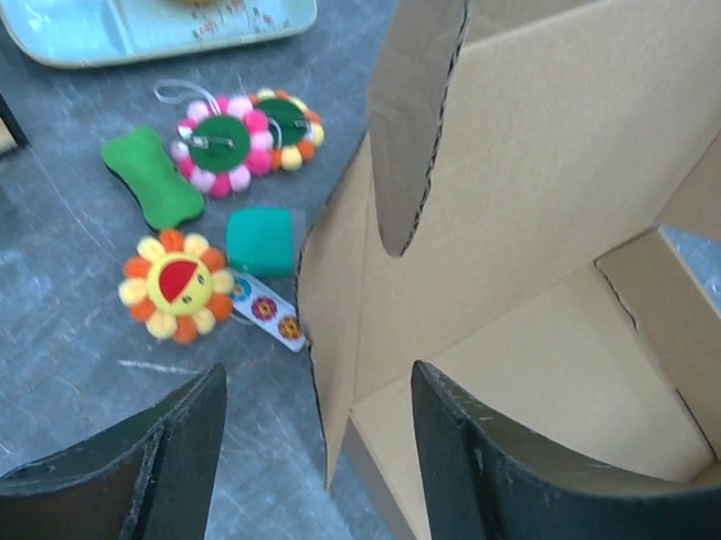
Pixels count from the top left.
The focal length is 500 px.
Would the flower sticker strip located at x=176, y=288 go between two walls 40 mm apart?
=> No
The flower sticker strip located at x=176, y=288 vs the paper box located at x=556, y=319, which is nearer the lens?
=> flower sticker strip
